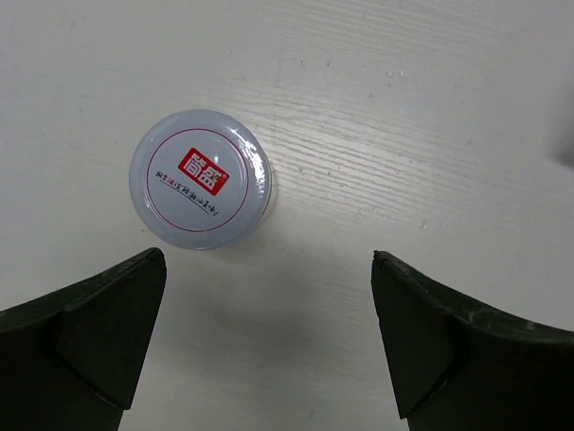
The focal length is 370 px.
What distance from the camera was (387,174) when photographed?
0.821 feet

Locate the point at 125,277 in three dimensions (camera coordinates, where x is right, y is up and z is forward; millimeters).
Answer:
(-49, -19, 111)

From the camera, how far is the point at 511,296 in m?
0.252

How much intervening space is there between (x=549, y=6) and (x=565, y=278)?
18.1cm

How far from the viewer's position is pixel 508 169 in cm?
25.0

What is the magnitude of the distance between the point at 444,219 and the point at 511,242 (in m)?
0.048

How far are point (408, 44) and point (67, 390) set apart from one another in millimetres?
260

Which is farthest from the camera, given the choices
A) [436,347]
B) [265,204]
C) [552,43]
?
[552,43]

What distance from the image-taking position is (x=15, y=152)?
251mm

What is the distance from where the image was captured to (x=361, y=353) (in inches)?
9.96

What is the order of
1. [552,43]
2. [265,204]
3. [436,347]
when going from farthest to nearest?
[552,43] → [265,204] → [436,347]

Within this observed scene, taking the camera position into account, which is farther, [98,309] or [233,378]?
[233,378]

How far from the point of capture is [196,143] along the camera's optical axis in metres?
0.157

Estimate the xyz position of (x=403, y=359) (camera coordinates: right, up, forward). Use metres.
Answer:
(0.034, -0.042, 0.109)

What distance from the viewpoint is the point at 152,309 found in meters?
0.134

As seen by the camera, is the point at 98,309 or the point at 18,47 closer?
the point at 98,309

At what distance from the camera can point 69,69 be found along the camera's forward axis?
249 millimetres

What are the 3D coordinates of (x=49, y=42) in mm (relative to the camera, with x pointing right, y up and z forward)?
(-162, 119, 248)

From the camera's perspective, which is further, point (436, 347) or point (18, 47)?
point (18, 47)

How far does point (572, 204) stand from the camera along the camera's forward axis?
250mm

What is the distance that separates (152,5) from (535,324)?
27.6 centimetres

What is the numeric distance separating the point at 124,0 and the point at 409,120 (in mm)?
209

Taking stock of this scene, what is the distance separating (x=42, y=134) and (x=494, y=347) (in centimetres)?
28.8
